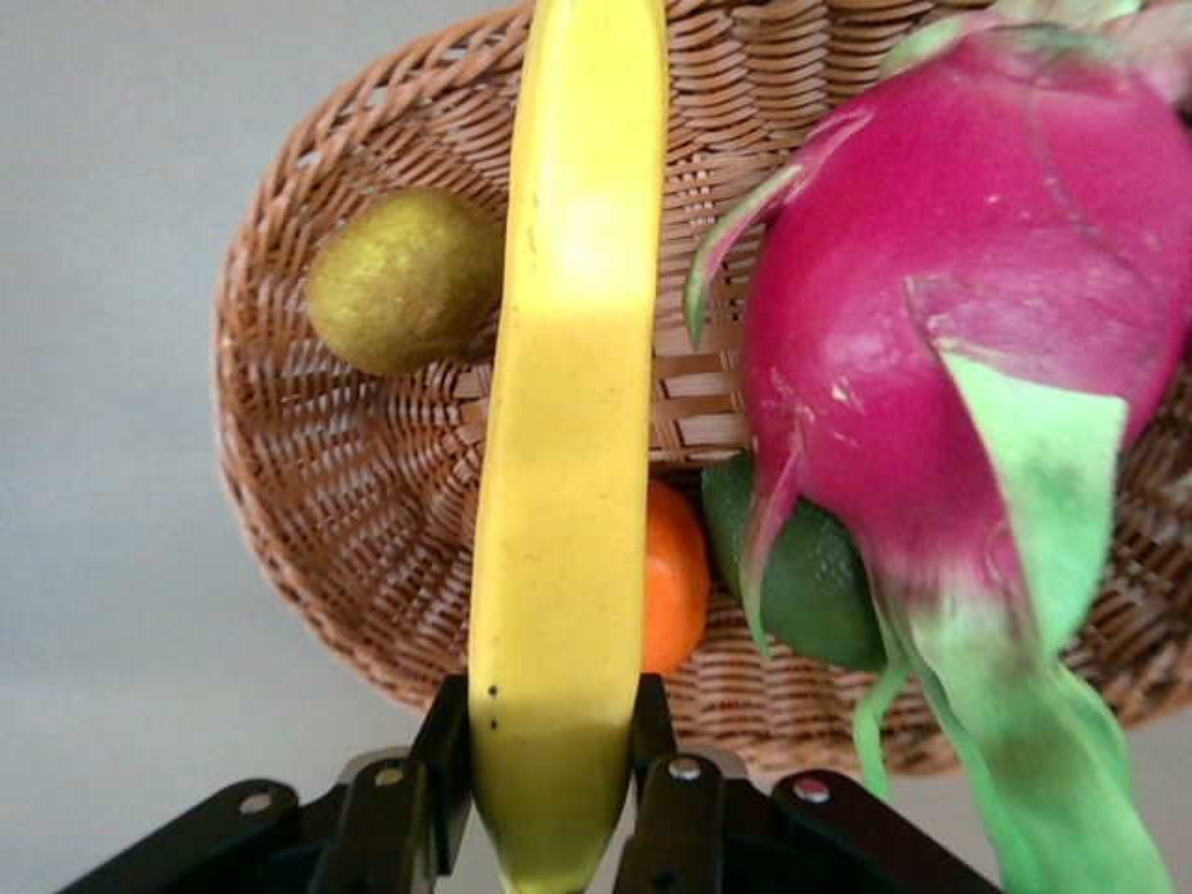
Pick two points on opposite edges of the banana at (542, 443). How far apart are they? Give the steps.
Physical span: about 3.0 cm
Endpoints: (486, 441), (646, 449)
Span in pixels = sqrt((646 - 486)^2 + (449 - 441)^2) = 160 px
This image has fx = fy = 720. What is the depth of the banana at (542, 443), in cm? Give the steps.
Depth = focal length * physical span / span in pixels = 720 * 3.0 / 160 = 13.5 cm
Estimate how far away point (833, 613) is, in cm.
21.2
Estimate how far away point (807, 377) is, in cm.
16.0
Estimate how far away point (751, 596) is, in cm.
20.6
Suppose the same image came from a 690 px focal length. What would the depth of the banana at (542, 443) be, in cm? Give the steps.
Depth = focal length * physical span / span in pixels = 690 * 3.0 / 160 = 12.9 cm
